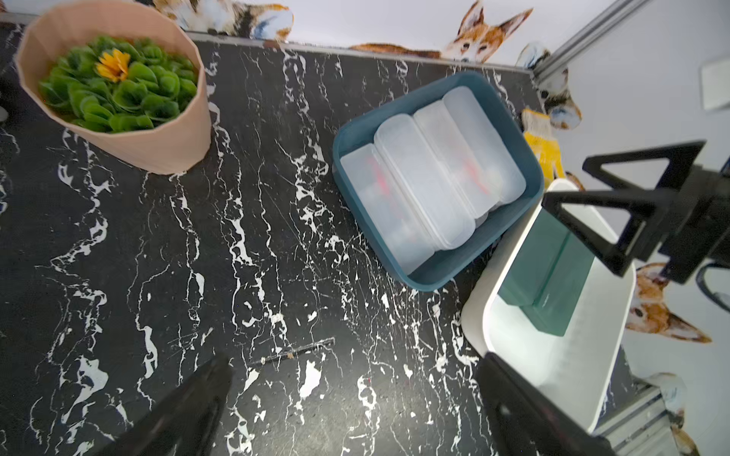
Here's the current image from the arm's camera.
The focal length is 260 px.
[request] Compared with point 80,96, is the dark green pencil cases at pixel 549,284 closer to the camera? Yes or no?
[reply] No
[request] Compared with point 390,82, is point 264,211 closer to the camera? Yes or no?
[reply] Yes
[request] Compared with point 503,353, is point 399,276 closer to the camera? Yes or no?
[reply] Yes
